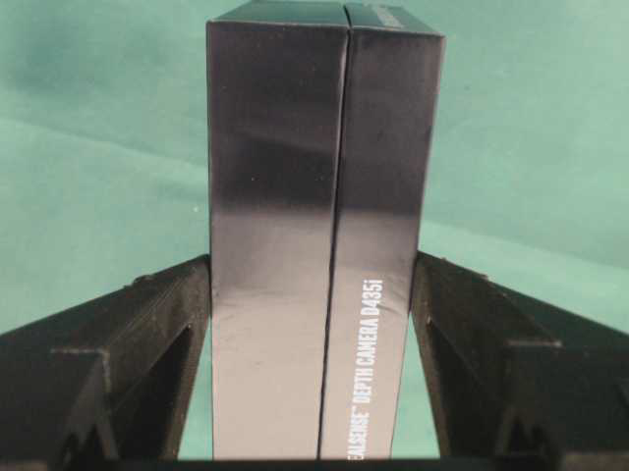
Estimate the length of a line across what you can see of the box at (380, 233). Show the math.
Real size ≈ 1.9 cm
Edges: (335, 231), (417, 236)
Size in the image = sqrt((417 - 335)^2 + (236 - 231)^2) = 82 px
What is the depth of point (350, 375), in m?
0.164
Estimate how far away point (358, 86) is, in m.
0.131
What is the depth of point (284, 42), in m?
0.127
